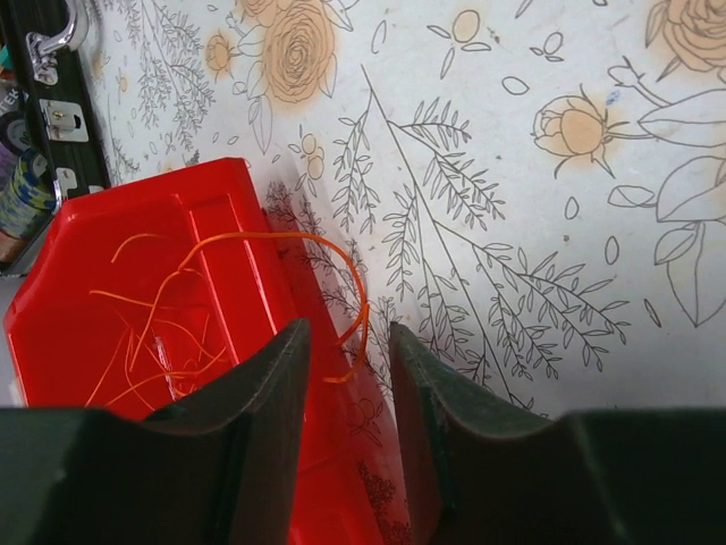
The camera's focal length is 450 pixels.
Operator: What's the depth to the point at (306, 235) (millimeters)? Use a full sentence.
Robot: The depth of the point at (306, 235) is 172 mm.
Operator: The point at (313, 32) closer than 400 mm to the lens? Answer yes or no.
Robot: Yes
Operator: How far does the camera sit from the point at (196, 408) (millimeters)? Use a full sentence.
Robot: The depth at the point at (196, 408) is 75 mm.
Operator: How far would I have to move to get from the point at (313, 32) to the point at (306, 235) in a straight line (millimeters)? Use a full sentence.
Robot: The straight-line distance between the point at (313, 32) and the point at (306, 235) is 81 mm.
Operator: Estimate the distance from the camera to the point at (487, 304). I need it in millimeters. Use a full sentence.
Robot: The distance between the lens and the point at (487, 304) is 144 mm.
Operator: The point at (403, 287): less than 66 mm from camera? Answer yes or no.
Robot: No
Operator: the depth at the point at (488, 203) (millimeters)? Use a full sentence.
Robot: Along the camera's viewing axis, the point at (488, 203) is 139 mm out.
